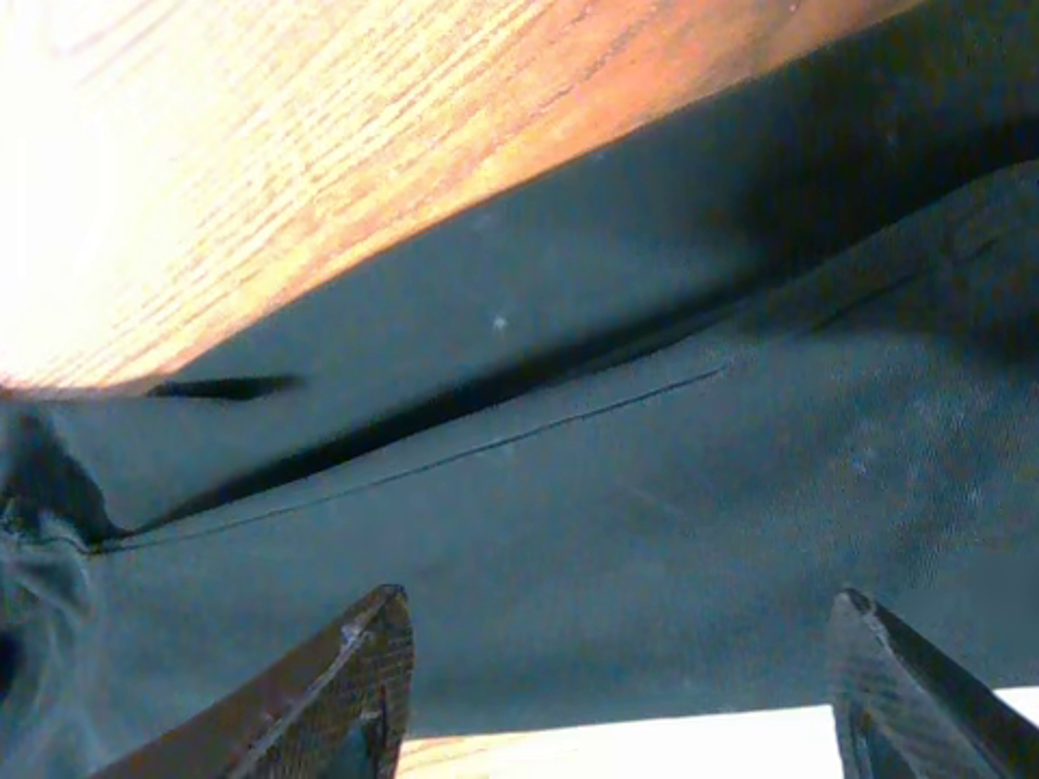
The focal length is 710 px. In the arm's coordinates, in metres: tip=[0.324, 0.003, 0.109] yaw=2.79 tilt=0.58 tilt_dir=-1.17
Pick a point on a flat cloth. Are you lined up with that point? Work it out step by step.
Flat cloth: at (693, 457)
Where the gripper would land: (787, 502)
Error right in the picture ≈ -0.028 m
Error up in the picture ≈ 0.012 m
Picture right, in the arm's axes = (cos(yaw), sin(yaw)) = (cos(2.79), sin(2.79)) = (-0.939, 0.344)
Picture up, in the arm's axes = (-sin(yaw), cos(yaw)) = (-0.344, -0.939)
Move = error right × picture right + error up × picture up = -0.028 × (-0.939, 0.344) + 0.012 × (-0.344, -0.939) = (0.022, -0.021) m
Target = tip + move = (0.324, 0.003) + (0.022, -0.021) = (0.346, -0.018) m
Distance to move = √(0.022² + (-0.021)²) = 0.030 m
Lined up (within 0.02 m)? 0.030 ≥ 0.02, so no
